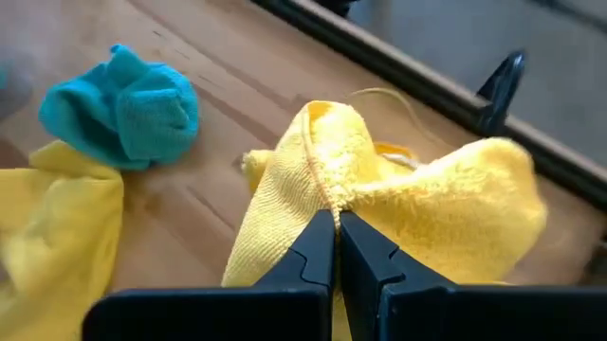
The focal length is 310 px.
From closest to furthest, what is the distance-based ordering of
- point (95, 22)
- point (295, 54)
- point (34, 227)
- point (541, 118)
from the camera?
point (34, 227) → point (295, 54) → point (95, 22) → point (541, 118)

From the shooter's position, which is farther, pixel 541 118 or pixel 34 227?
pixel 541 118

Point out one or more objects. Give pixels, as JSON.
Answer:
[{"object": "fuzzy bright yellow microfiber towel", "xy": [398, 200]}]

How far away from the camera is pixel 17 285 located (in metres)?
0.25

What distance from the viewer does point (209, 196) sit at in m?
0.33

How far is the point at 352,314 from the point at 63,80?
46.4 cm

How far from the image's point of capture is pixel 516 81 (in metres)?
0.30

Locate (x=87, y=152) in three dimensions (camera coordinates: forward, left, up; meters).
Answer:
(0.298, 0.216, 0.019)

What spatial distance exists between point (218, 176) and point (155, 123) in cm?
8.3

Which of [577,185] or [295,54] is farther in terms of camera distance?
[295,54]

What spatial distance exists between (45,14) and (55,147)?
22.8cm

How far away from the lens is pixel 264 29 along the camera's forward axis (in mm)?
386

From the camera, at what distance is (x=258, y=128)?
346 millimetres

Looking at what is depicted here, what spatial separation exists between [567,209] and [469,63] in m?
1.23

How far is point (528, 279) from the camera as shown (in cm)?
28.2

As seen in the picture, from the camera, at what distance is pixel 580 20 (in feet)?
4.52

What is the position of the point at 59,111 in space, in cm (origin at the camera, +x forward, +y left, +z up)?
(28.3, 23.2, 5.6)

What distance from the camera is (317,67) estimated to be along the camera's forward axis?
1.195ft
